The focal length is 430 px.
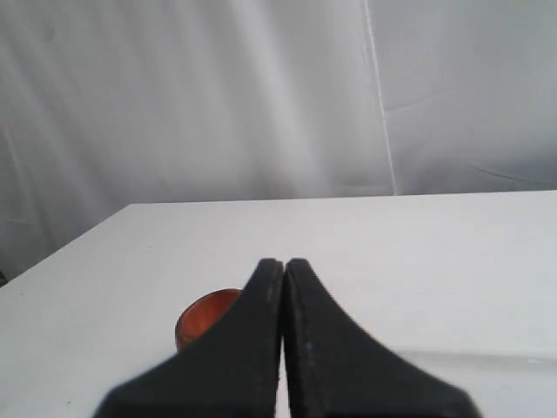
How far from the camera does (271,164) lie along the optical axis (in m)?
1.011

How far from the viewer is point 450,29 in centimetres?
73.2

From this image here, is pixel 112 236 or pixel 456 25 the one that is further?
pixel 112 236

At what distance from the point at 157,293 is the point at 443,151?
0.593 metres

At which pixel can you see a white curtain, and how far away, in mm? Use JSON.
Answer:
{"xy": [218, 97], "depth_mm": 990}

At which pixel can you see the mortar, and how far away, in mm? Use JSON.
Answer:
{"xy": [202, 316], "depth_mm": 496}

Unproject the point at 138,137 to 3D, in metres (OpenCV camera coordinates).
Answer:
(-0.372, -0.149, 1.157)

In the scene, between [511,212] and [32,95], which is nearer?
[511,212]

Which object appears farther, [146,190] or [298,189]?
[146,190]

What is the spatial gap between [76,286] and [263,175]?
46.9 cm

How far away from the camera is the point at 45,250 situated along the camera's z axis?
170.6 cm

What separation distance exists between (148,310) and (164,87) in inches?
21.97

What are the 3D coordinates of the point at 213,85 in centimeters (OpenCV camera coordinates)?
(-14.6, -24.4, 98.1)

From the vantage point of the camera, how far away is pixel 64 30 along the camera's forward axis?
1099mm

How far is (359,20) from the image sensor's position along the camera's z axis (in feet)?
2.581

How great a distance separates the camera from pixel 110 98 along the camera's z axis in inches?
44.78

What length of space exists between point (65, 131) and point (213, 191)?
0.515 m

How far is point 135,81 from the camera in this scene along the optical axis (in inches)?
42.28

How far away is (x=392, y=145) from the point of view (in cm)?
86.8
